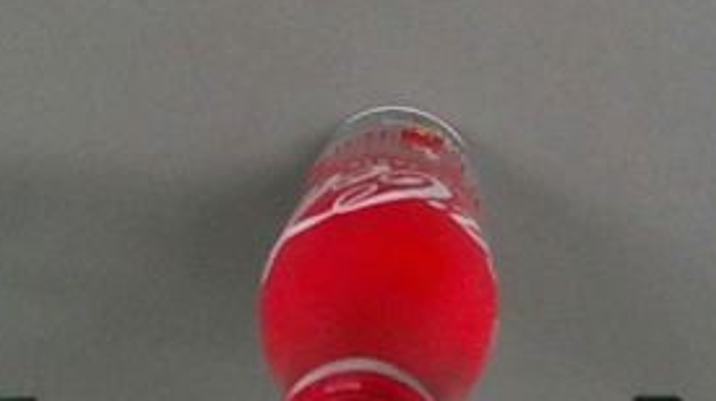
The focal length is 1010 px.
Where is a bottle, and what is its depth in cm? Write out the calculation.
Pixel: (381, 290)
Edge pixels: (263, 347), (489, 350)
Apparent size = sqrt((489 - 263)^2 + (350 - 347)^2) = 226 px
Physical size: about 4.5 cm
Depth = focal length * physical size / apparent size = 1010 * 4.5 / 226 = 20.1 cm
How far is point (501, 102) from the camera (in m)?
0.326
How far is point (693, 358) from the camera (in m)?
0.337
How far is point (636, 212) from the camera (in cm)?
33.1
